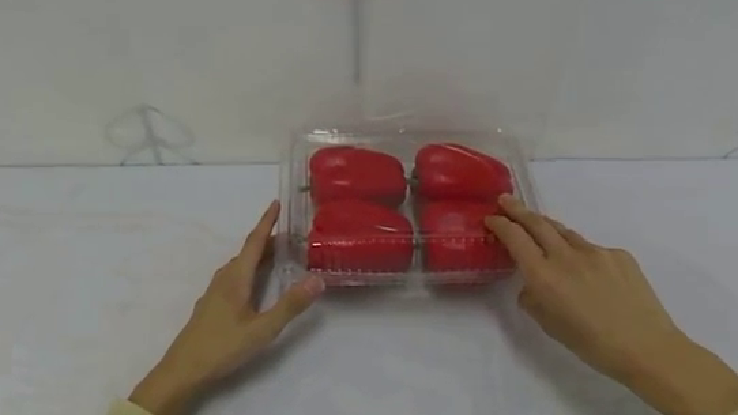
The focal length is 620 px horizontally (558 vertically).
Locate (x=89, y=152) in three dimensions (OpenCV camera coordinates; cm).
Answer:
(-28.9, -6.2, 62.3)

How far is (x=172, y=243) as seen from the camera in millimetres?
590

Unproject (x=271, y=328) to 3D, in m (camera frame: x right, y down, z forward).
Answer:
(-0.074, 0.100, 0.483)

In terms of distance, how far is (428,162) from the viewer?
23.11 inches

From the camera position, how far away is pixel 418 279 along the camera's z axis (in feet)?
1.80

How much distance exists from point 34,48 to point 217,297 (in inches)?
11.64

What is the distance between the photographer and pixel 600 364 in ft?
1.39

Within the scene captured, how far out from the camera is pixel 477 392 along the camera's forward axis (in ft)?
1.64

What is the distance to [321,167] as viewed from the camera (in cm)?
56.3

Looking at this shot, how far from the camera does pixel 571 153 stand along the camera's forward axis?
653 mm

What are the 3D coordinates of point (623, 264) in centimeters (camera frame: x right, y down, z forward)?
(16.7, 4.0, 44.0)

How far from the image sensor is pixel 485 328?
536 mm

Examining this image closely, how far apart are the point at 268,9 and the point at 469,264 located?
0.29 metres

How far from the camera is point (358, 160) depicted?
0.57 meters
